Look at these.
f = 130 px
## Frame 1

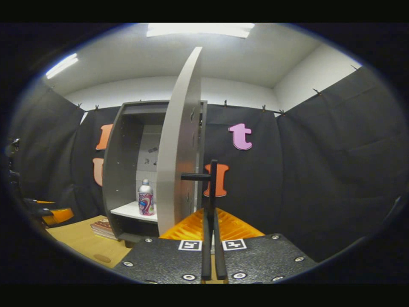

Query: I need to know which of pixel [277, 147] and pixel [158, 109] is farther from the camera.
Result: For pixel [277, 147] versus pixel [158, 109], the deeper object is pixel [277, 147].
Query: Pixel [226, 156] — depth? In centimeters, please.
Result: From the lens, pixel [226, 156] is about 101.3 centimeters away.
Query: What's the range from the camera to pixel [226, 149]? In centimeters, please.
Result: Looking through the camera, pixel [226, 149] is about 103.1 centimeters away.
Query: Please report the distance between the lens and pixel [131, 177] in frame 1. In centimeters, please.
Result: Pixel [131, 177] in frame 1 has a depth from the camera of 67.4 centimeters.
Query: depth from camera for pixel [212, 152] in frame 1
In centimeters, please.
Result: The z-distance from the camera to pixel [212, 152] in frame 1 is 102.0 centimeters.
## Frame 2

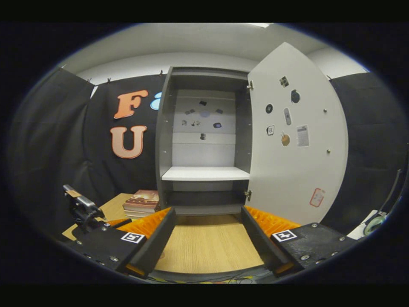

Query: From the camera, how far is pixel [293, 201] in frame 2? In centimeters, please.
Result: The scene depth at pixel [293, 201] in frame 2 is 25.8 centimeters.
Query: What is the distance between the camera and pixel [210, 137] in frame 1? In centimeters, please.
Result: From the lens, pixel [210, 137] in frame 1 is about 105.1 centimeters away.
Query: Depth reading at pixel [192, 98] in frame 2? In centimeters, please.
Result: The image puts pixel [192, 98] in frame 2 at a depth of 78.1 centimeters.
